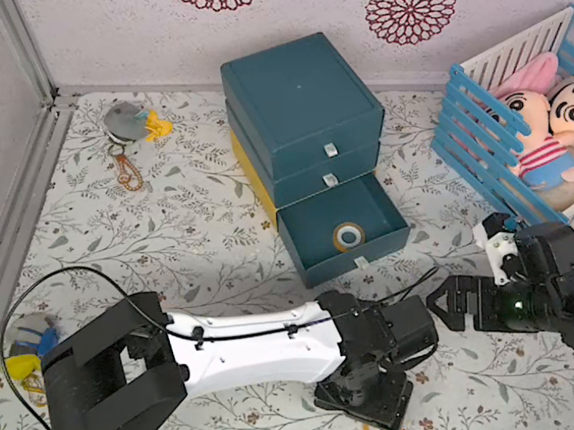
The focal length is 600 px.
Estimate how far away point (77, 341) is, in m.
0.49
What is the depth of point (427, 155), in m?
1.14
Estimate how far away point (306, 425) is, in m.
0.83
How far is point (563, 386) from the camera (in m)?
0.86
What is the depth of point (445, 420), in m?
0.84
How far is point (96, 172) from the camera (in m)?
1.11
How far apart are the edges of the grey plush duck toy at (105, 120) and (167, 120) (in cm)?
12.6
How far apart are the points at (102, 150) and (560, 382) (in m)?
0.87
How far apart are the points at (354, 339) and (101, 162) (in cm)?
70.9
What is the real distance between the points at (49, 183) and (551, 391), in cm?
90.0
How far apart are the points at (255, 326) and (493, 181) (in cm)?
62.0
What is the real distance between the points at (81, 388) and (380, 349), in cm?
27.8
